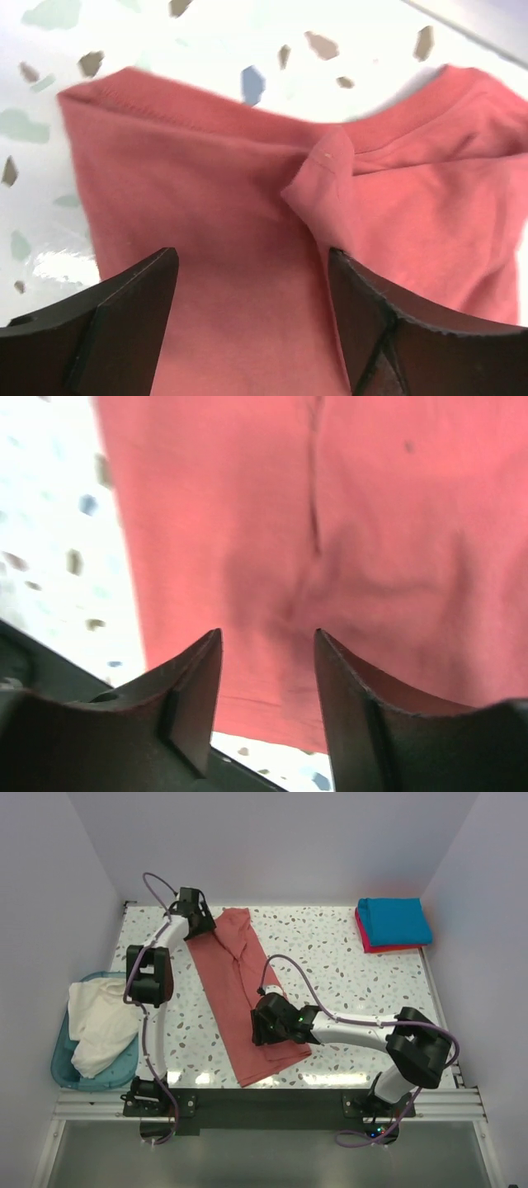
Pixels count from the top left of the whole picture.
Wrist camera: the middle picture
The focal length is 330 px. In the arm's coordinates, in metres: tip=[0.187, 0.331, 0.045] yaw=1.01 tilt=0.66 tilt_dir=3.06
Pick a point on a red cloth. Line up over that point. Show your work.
Red cloth: pixel (346, 511)
Going straight down, the gripper lands at: (291, 611)
Offset right in the picture ~ 0.028 m
Offset up in the picture ~ 0.055 m
Picture right, in the arm's axes = (cos(yaw), sin(yaw)) = (cos(1.01), sin(1.01)) = (0.532, 0.847)
Picture up, in the arm's axes = (-sin(yaw), cos(yaw)) = (-0.847, 0.532)
Move = offset right * picture right + offset up * picture up = 0.028 * (0.532, 0.847) + 0.055 * (-0.847, 0.532) = (-0.032, 0.053) m
New position = tip + move = (0.187, 0.331) + (-0.032, 0.053) = (0.155, 0.384) m
Distance to move = sqrt((-0.032)**2 + 0.053**2) = 0.062 m
Lined up already (within 0.02 m)? 0.062 >= 0.02, so no
